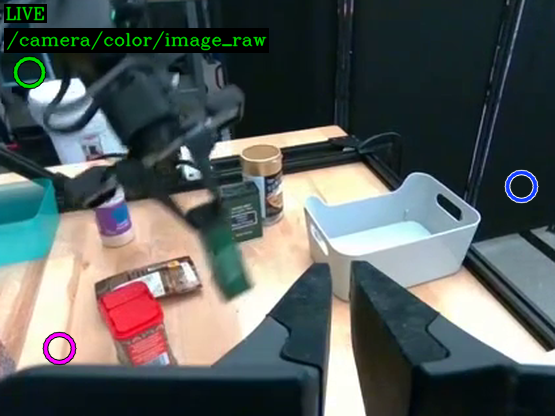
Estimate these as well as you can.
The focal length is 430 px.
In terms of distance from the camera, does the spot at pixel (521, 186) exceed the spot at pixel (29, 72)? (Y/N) N
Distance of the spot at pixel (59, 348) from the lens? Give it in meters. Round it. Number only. 0.5
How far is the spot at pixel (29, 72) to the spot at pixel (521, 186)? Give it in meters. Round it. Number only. 2.6
